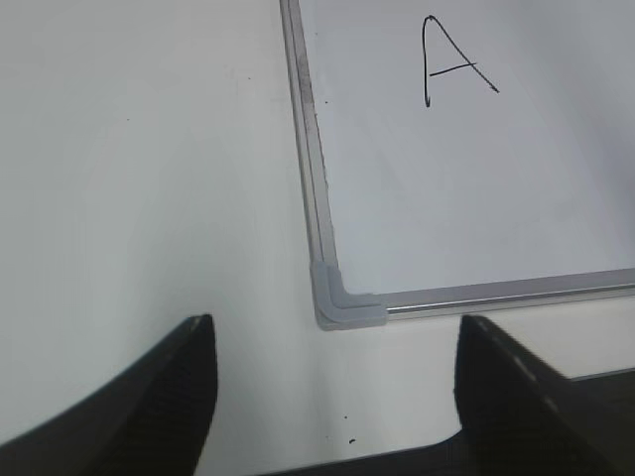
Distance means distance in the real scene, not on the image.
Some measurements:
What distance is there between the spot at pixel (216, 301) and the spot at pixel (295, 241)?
Approximately 0.078 m.

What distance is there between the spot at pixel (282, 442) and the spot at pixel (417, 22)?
Approximately 0.435 m.

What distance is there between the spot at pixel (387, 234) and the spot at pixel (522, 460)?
Approximately 0.314 m.

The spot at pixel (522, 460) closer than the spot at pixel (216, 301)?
yes

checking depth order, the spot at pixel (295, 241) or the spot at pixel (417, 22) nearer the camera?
The spot at pixel (295, 241), by the look of it.

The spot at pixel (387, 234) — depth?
That's 0.394 m.

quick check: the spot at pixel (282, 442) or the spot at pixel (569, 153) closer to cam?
the spot at pixel (282, 442)

